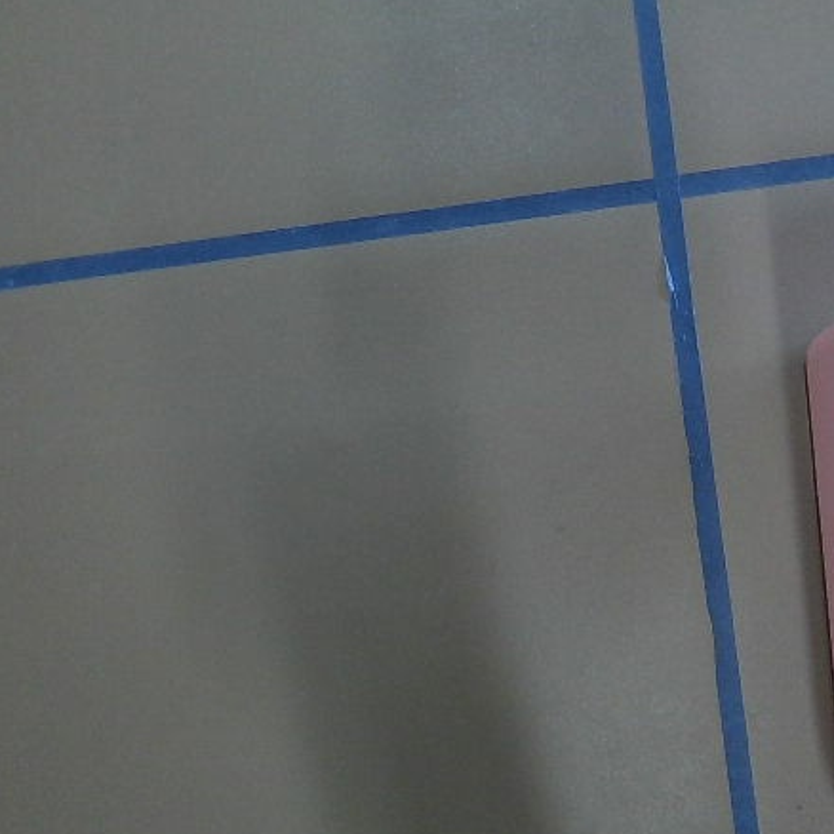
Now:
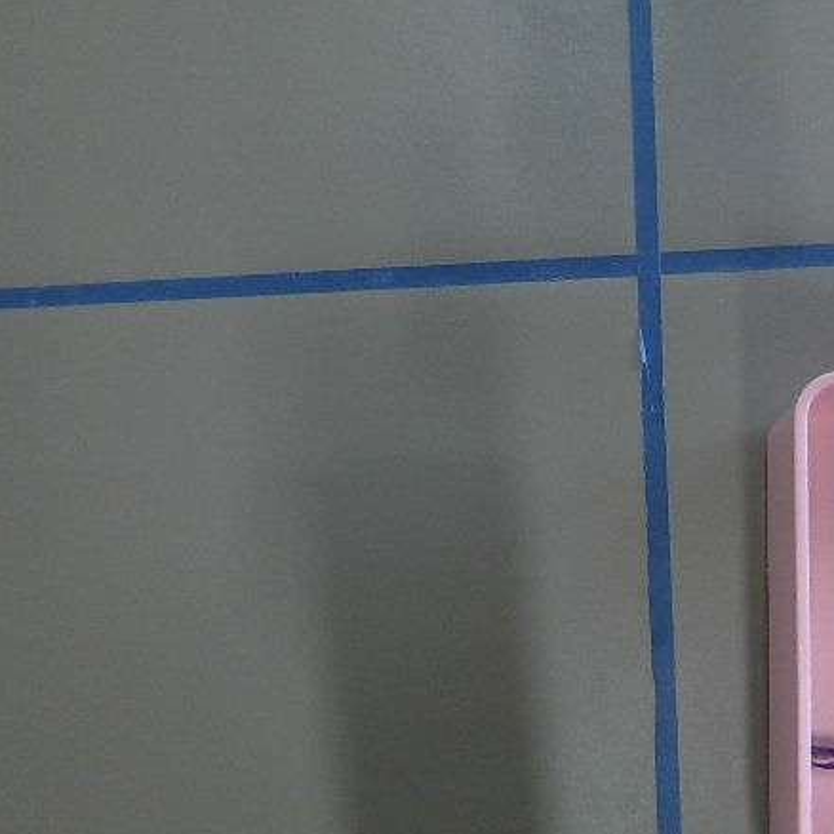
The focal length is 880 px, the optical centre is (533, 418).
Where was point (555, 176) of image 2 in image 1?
[560, 102]
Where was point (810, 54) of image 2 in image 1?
out of view
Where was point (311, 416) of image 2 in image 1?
[325, 378]
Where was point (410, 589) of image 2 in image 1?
[448, 549]
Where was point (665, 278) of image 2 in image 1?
[686, 201]
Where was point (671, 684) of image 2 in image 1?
[728, 619]
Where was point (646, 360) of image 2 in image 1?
[674, 288]
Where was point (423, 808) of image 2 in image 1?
[484, 772]
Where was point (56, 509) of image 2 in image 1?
[59, 503]
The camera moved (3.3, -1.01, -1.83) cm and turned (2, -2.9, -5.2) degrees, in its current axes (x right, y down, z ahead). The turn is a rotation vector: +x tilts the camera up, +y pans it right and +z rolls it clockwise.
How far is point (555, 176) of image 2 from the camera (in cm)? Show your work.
Match in image 1: (560, 102)
Lens distortion: small
Corrected for the turn = (560, 102) rotated by (-2, 2.9, 5.2) degrees = (631, 141)
Shift in x = 631 − 555 = 76 px
Pixels from centre = 631 − 533 = 98 px
Depth = (focal length × move right − pixels from centre × move ahead) / shift = (880 × 3.3 − 98 × (-1.83)) / 76 = (2904 − (-179.34)) / 76 = 3083.34 / 76 = 40.6 cm
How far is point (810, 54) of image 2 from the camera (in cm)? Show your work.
Match in image 1: out of view, so can't triangulate
Estimated depth ≈ 39.1 cm
